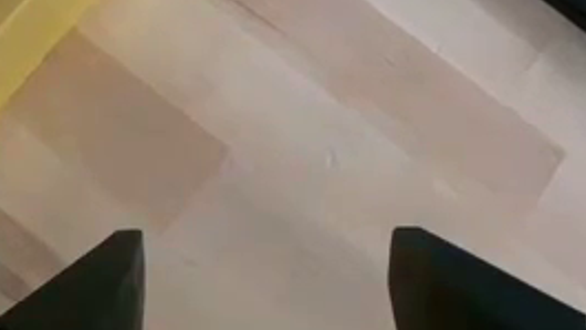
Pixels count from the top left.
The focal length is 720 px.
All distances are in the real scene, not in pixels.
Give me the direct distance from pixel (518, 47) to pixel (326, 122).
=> Approx. 0.095 m.
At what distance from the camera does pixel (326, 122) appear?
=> Approx. 0.296 m.
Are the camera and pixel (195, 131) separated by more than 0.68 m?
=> No.
